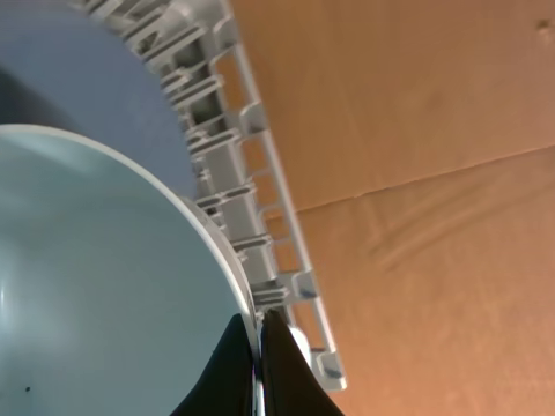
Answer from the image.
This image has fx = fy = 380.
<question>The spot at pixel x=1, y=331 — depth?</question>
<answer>Maybe 132 millimeters.</answer>
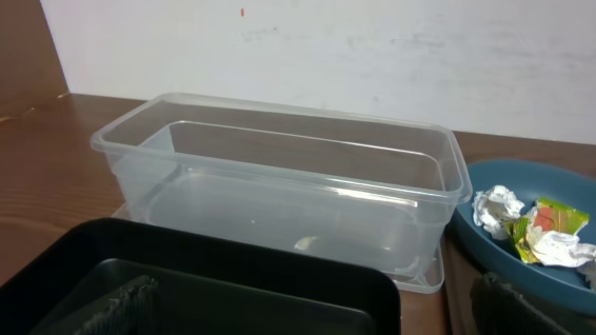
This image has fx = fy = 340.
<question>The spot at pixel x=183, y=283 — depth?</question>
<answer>Maybe 298 millimeters.</answer>
